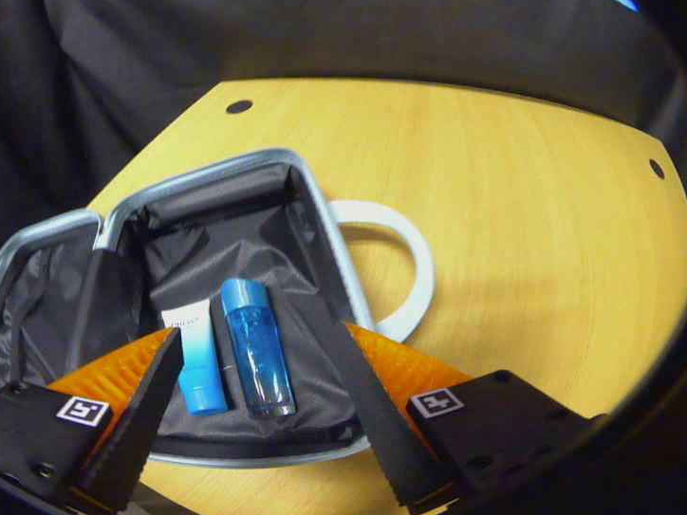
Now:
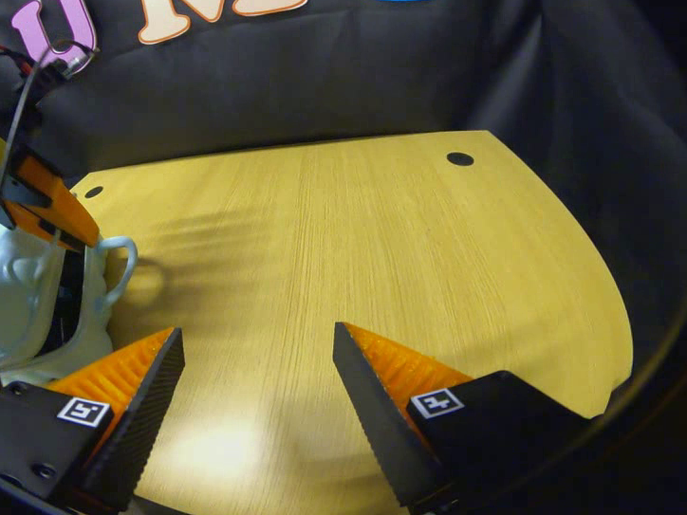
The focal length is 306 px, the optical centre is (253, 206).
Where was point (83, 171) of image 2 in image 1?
[213, 78]
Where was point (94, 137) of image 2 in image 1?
[241, 35]
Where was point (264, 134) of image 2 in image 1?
[484, 77]
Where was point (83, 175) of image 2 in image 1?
[214, 84]
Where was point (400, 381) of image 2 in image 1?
on the gripper
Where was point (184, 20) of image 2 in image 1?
out of view
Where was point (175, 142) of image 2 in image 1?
[368, 61]
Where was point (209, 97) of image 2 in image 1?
[431, 16]
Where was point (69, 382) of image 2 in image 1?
on the gripper
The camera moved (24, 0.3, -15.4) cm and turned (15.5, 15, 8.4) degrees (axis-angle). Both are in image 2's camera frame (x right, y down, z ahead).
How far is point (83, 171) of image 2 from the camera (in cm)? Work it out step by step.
Same point in image 1: (213, 78)
Lens distortion: too large to triangulate
Estimated depth ≈ 87.4 cm
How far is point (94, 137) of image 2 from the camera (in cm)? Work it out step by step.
Same point in image 1: (241, 35)
Lens distortion: too large to triangulate
Estimated depth ≈ 77.2 cm
